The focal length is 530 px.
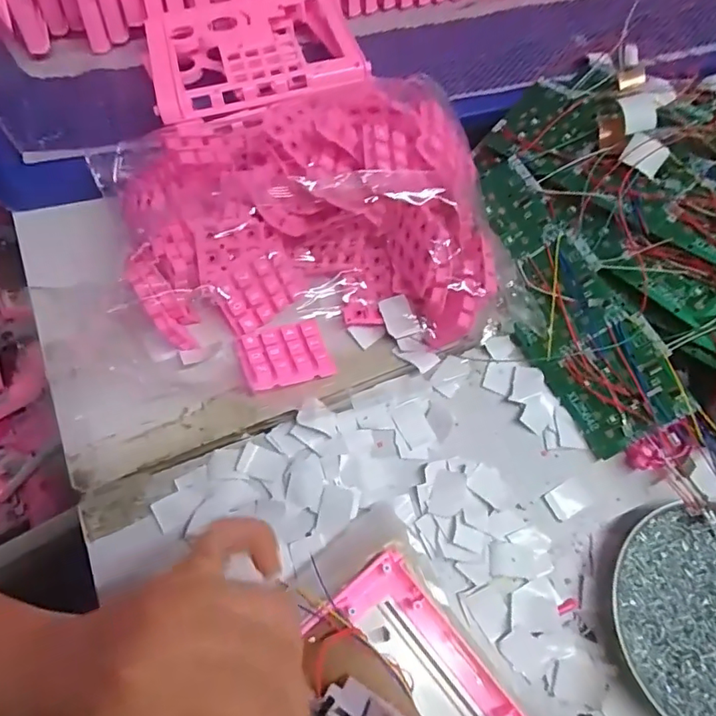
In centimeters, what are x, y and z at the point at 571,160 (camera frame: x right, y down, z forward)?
(15.7, -14.5, 38.7)

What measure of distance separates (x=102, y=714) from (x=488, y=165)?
41.1 centimetres

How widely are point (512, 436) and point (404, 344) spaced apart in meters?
0.099

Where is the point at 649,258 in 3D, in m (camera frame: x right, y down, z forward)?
(0.198, -0.067, 0.359)

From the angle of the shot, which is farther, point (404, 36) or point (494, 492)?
point (404, 36)

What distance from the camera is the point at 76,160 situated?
418 mm

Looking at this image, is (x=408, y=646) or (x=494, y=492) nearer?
(x=408, y=646)

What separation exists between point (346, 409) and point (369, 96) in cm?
22.9

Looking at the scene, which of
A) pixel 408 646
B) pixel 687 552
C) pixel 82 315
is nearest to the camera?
pixel 408 646

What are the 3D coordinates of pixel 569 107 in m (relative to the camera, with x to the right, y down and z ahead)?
(0.161, -0.190, 0.402)

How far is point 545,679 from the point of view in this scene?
309 millimetres

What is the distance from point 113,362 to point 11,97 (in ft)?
0.883

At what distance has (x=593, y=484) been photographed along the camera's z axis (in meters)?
0.360

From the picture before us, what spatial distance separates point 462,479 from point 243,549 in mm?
163

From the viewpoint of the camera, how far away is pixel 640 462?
1.175 feet

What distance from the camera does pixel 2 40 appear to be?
41.9 centimetres

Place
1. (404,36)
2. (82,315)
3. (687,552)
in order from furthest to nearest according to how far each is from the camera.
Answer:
(404,36) → (82,315) → (687,552)

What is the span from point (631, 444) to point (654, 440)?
15mm

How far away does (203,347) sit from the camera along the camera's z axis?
375 mm

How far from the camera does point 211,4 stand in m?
0.454

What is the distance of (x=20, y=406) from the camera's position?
0.670m

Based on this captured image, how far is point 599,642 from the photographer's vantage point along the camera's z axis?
1.045ft

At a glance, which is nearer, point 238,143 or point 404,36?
point 238,143
